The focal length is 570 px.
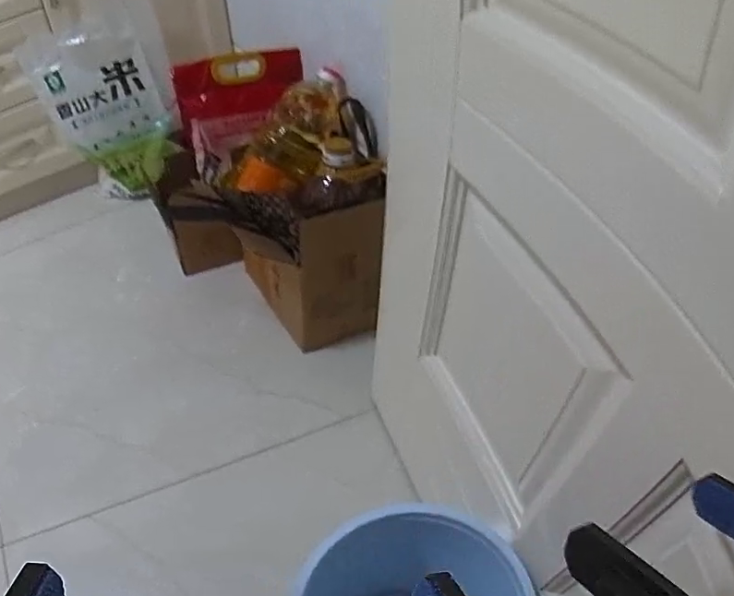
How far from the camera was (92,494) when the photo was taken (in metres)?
0.90

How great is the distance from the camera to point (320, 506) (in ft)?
3.01

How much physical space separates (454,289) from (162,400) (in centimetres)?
69.4

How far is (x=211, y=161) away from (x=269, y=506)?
0.66 meters

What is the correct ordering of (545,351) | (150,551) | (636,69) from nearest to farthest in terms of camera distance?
(636,69) < (545,351) < (150,551)

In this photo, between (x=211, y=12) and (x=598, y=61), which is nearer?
(x=598, y=61)

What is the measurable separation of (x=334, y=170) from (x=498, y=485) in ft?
1.78

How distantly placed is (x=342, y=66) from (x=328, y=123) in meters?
0.11

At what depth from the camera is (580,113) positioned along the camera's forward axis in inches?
12.85

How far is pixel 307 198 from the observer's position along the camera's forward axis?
89.4cm

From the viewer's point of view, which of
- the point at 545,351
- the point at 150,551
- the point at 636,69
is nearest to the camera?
the point at 636,69

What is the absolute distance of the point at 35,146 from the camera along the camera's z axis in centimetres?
129.7

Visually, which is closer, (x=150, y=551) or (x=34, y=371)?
(x=150, y=551)

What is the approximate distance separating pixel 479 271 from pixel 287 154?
0.54 meters

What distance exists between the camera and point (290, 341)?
1146 millimetres

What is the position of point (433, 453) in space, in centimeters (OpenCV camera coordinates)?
(8.9, 19.4, 73.0)

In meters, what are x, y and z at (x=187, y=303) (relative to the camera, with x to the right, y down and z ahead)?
(-0.378, 0.008, 1.209)

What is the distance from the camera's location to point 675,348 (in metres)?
0.30

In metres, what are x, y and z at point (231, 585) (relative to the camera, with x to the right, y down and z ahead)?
(-0.201, 0.445, 0.814)

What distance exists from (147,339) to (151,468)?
0.982 ft

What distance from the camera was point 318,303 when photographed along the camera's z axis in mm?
945

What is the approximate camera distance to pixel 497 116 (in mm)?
406

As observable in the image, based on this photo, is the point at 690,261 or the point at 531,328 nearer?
the point at 690,261
